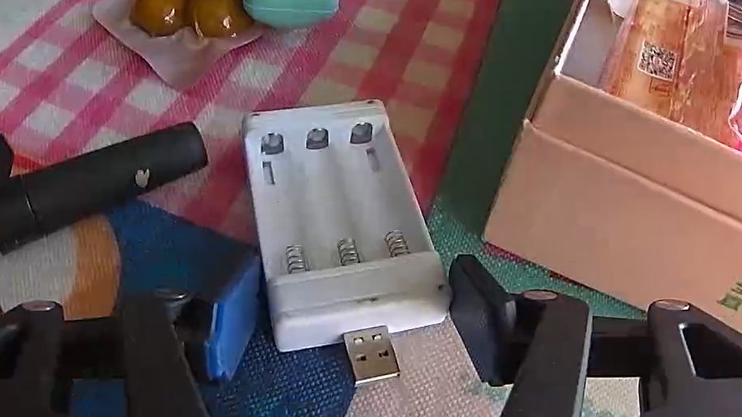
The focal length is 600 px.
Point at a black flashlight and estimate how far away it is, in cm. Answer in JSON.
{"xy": [102, 181], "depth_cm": 16.8}
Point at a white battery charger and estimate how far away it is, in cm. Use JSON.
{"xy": [344, 210], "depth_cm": 16.1}
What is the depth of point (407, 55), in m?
0.248
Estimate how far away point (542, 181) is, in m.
0.154
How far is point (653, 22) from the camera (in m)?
0.196
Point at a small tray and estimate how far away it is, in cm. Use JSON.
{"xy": [183, 48], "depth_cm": 23.8}
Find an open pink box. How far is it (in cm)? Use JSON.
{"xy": [706, 218], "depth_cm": 13.1}
